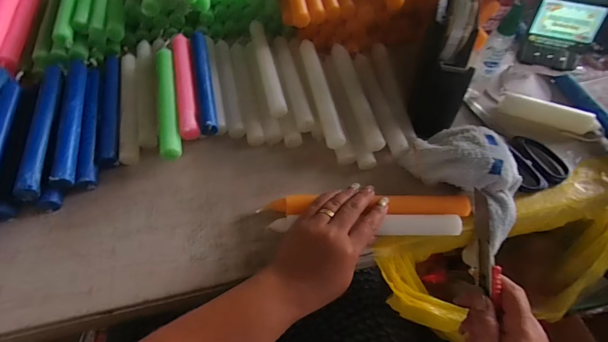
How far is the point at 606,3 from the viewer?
394mm

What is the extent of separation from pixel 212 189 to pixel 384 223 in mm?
197

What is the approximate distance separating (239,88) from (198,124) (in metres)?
0.10

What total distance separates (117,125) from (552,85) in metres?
0.61

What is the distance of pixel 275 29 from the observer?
0.56 m

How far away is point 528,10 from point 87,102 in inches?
22.03

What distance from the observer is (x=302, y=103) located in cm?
44.1

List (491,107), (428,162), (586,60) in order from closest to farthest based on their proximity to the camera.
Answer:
(428,162) < (491,107) < (586,60)

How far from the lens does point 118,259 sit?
348mm

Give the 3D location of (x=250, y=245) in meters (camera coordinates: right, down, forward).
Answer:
(-0.057, 0.079, 0.362)

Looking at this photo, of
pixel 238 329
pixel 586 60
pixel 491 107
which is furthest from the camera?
pixel 586 60

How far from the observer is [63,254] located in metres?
0.35

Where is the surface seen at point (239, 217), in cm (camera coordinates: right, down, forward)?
(-7.2, 5.1, 37.6)

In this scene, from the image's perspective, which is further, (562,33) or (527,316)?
(562,33)

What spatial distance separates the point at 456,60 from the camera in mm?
435

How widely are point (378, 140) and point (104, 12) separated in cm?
44.7

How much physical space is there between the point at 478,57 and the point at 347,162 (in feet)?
0.75

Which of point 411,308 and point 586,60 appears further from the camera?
point 586,60

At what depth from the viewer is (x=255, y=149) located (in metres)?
0.43

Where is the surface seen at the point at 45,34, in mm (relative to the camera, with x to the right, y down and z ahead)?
(-368, -194, 483)

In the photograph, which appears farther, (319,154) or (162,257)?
(319,154)

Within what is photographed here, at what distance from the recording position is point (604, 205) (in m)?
0.42

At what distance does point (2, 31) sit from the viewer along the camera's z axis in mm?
483
